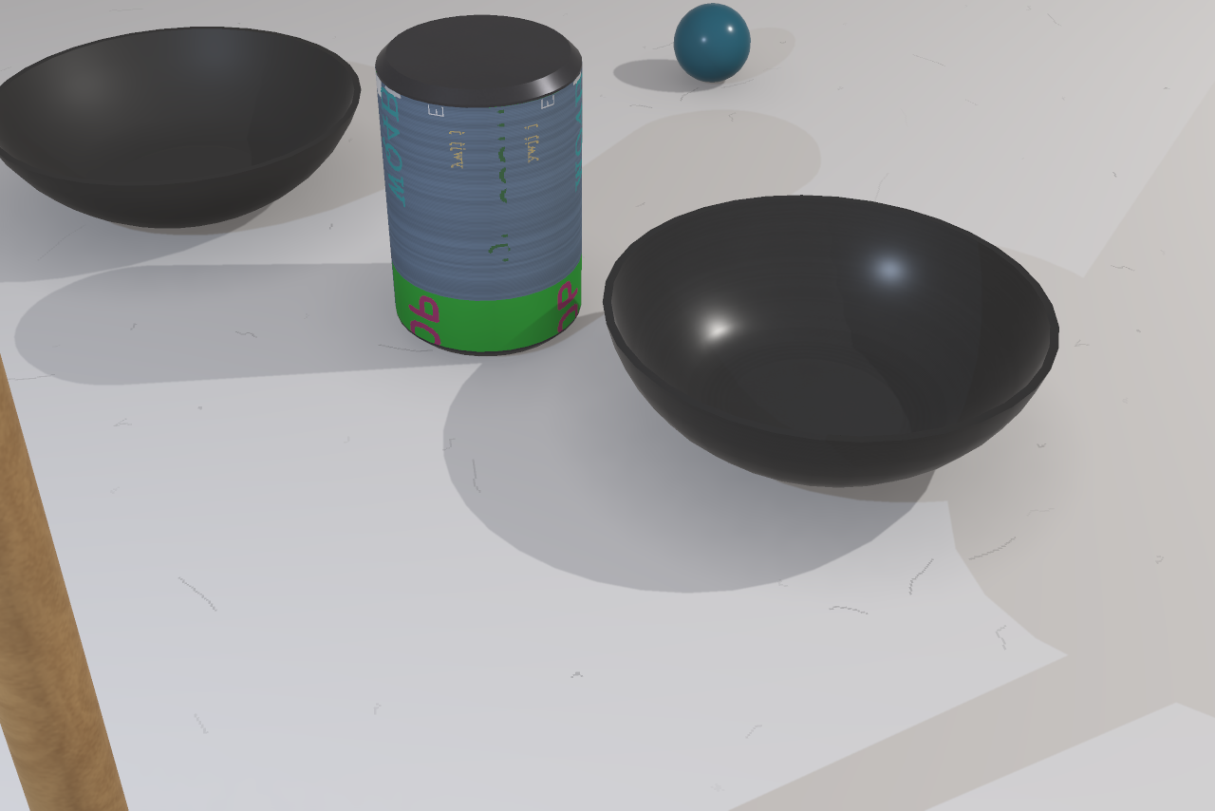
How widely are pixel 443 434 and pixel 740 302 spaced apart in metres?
0.13

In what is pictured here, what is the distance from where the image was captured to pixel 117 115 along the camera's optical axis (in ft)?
2.28

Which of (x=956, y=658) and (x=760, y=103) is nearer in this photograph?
(x=956, y=658)

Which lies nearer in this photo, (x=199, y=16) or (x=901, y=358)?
(x=901, y=358)

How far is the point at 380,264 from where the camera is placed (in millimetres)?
618

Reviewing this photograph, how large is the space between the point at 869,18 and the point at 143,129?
0.41 meters

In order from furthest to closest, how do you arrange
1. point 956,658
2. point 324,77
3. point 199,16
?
point 199,16 → point 324,77 → point 956,658

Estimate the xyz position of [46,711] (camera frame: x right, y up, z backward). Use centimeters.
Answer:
(-9.2, -5.0, -24.3)

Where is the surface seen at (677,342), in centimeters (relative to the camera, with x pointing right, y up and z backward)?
(2.6, 2.3, -54.7)

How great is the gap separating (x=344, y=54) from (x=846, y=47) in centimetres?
27.3

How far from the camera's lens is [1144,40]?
822 mm

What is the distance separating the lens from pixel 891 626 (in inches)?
17.77

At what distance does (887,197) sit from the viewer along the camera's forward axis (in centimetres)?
67.2

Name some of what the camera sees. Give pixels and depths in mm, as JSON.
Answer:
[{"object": "can", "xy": [483, 181], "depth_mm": 516}]

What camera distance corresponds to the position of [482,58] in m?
0.52

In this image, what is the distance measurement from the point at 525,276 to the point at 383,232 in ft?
0.40

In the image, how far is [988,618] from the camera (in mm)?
455

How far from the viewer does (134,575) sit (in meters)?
0.47
